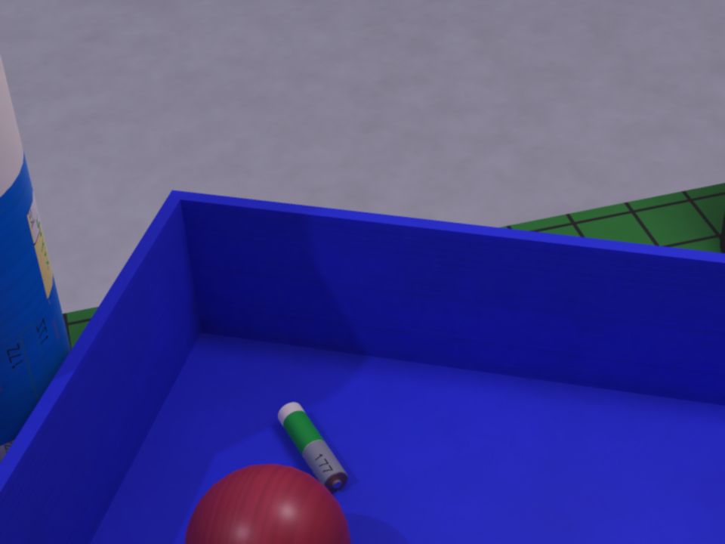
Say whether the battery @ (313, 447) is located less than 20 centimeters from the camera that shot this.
nope
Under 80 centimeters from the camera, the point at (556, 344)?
yep
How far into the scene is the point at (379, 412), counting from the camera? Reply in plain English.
The point at (379, 412) sits 55.3 centimeters from the camera.
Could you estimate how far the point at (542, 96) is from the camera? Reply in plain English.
The distance from the camera to the point at (542, 96) is 201.7 centimeters.
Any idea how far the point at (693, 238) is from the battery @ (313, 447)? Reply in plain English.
The point at (693, 238) and the battery @ (313, 447) are 22.6 centimeters apart.
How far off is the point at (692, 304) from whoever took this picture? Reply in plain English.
The distance from the camera to the point at (692, 304) is 52.0 centimeters.
